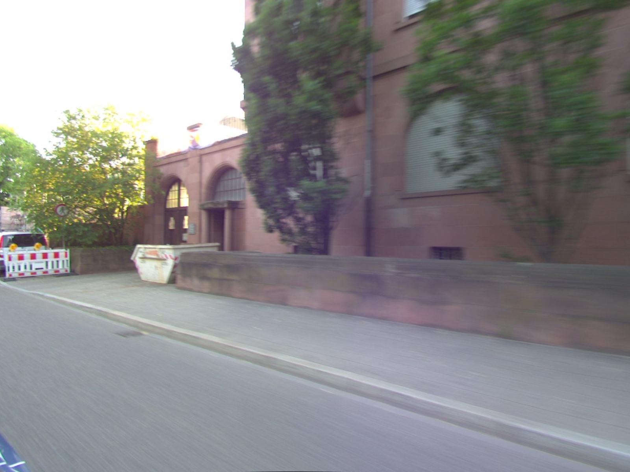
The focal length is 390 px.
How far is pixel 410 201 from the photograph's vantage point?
9934 mm

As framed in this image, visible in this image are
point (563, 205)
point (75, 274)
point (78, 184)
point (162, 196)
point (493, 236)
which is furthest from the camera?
point (162, 196)

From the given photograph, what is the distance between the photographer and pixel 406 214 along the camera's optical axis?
32.8 feet

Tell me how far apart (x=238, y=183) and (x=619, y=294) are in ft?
49.8

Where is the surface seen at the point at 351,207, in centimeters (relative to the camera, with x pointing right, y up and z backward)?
(100, 79, -1104)

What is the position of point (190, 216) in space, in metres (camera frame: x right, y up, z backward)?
(-5.24, 0.80, -16.34)

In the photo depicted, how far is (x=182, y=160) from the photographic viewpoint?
16.9m

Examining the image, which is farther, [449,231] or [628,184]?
[449,231]

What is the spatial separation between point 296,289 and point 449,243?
376 cm

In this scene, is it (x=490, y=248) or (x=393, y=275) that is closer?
(x=393, y=275)

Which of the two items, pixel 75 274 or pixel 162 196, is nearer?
pixel 75 274

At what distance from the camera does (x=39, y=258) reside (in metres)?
15.2

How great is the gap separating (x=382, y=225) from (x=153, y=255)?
764cm

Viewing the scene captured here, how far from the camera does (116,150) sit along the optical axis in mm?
15522

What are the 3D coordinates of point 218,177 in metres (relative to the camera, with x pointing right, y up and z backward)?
(-3.94, 2.32, -15.89)

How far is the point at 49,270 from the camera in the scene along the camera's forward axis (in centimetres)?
1550

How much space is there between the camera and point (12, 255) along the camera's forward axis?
51.4 feet

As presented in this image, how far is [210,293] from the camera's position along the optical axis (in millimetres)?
10231

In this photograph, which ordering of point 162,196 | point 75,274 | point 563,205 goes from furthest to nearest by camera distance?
point 162,196
point 75,274
point 563,205

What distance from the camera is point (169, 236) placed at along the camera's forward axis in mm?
18422

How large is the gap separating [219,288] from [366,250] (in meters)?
4.03

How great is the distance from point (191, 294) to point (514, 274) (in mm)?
7974

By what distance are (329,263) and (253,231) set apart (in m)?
6.26
